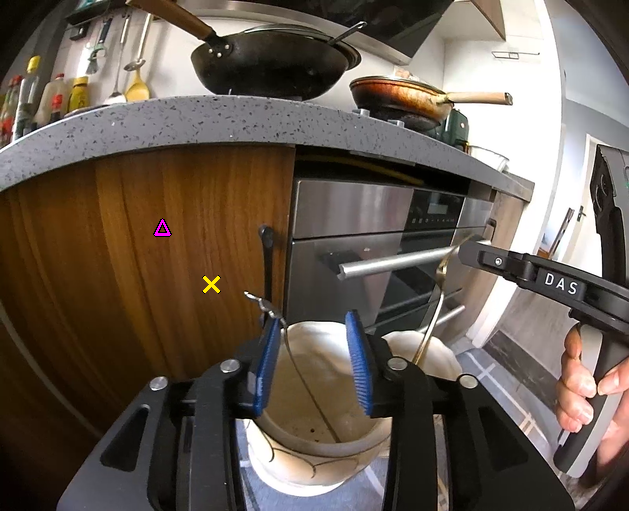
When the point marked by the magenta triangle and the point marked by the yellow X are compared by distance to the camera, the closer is the point marked by the magenta triangle.
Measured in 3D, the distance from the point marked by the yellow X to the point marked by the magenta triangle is 9.2 cm.
